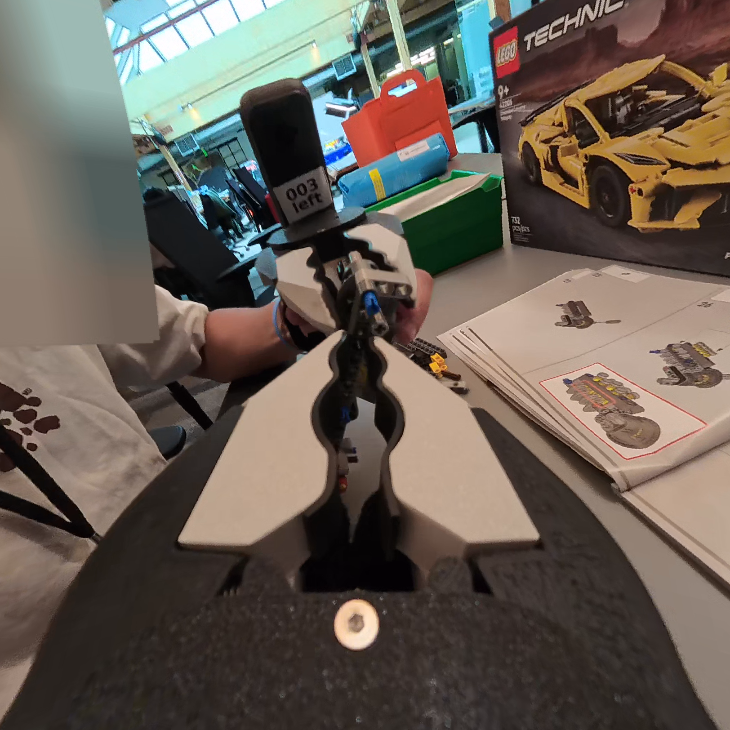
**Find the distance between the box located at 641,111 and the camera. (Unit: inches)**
13.4

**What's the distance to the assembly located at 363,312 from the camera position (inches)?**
5.6

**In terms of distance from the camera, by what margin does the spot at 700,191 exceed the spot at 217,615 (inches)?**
11.0

